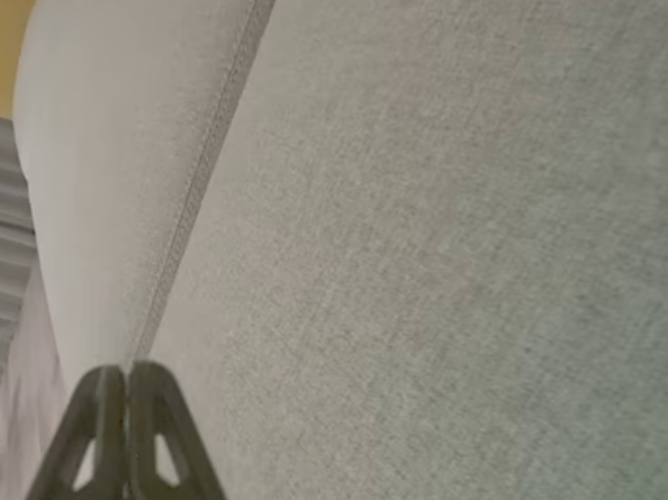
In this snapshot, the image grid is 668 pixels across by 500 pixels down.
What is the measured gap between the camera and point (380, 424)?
0.701 feet

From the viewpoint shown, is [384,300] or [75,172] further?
[75,172]

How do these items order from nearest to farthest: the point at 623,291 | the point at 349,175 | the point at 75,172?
the point at 623,291 < the point at 349,175 < the point at 75,172

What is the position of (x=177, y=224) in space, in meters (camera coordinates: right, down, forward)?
(-0.118, -0.021, 0.587)

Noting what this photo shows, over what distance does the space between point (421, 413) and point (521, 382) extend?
3.1 centimetres

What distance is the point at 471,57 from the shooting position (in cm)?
23.0

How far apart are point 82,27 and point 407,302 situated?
1.074m

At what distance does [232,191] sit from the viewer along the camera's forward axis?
366mm

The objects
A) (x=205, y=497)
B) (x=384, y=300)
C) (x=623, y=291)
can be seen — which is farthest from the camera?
(x=384, y=300)

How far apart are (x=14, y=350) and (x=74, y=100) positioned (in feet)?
9.440

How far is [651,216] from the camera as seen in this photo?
169 millimetres

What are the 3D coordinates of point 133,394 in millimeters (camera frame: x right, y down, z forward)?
(-24, 18, 92)

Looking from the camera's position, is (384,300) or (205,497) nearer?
(205,497)

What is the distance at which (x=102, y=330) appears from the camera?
0.641 meters

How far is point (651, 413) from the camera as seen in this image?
0.156m

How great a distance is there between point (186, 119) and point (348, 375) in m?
0.399

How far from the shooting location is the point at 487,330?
0.634 ft

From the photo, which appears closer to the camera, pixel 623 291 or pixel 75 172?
pixel 623 291

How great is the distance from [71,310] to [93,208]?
4.25 inches

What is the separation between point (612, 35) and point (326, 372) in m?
0.114

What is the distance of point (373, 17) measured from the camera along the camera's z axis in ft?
0.939

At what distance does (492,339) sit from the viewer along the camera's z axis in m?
0.192

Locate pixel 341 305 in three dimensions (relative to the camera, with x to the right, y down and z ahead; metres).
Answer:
(0.002, 0.017, 0.245)
